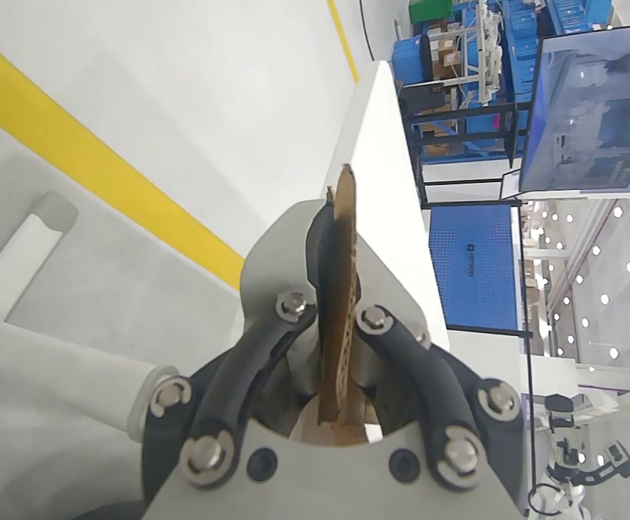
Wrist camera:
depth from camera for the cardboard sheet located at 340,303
4.1 inches
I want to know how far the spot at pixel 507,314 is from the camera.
127.8 inches
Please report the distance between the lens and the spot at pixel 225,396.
2.7 inches
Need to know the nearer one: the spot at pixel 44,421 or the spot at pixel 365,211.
the spot at pixel 365,211
